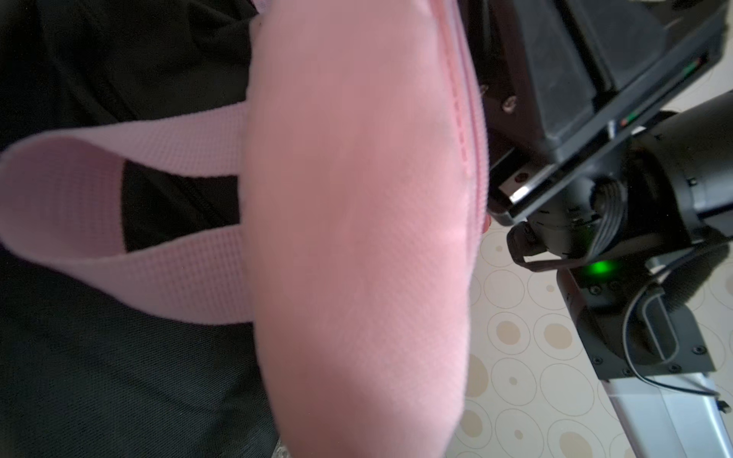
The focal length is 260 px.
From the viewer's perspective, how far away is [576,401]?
2.039ft

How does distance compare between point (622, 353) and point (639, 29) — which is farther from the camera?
point (622, 353)

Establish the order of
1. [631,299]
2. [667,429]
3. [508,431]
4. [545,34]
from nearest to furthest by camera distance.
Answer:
[545,34] < [631,299] < [667,429] < [508,431]

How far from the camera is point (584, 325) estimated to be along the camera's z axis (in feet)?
0.574

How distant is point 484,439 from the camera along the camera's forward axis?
0.680 meters

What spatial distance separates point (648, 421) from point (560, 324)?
22.83 inches

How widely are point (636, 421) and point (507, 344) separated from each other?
0.581m

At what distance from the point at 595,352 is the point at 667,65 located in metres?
0.177

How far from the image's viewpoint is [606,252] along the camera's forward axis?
0.165 m

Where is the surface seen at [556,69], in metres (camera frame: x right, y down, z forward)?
(0.058, -0.045, 0.077)

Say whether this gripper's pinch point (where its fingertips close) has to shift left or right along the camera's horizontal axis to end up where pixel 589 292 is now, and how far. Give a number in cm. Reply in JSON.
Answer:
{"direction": "right", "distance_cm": 14.6}

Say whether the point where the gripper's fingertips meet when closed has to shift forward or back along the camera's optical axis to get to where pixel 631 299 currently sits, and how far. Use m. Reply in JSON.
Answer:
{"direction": "forward", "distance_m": 0.058}

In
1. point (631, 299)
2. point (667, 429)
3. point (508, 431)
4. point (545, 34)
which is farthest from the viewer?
point (508, 431)

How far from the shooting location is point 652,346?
159 mm

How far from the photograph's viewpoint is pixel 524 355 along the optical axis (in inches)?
27.38

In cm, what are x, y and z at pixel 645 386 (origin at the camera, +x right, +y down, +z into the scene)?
(20.1, 10.6, 18.2)

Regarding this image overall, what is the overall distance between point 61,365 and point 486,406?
85.2 centimetres

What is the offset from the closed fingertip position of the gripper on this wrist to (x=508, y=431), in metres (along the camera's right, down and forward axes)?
(0.374, 0.445, 0.567)

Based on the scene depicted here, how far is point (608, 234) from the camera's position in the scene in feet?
0.496

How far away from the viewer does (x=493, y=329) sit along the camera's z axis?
74.7cm

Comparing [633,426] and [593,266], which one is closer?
[593,266]

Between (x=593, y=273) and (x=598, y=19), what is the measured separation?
5.87 inches

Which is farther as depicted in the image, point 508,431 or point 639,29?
point 508,431

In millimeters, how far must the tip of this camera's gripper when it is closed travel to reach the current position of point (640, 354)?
193

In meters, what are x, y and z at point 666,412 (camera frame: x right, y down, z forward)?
(0.222, 0.127, 0.188)

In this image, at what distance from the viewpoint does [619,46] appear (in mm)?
76
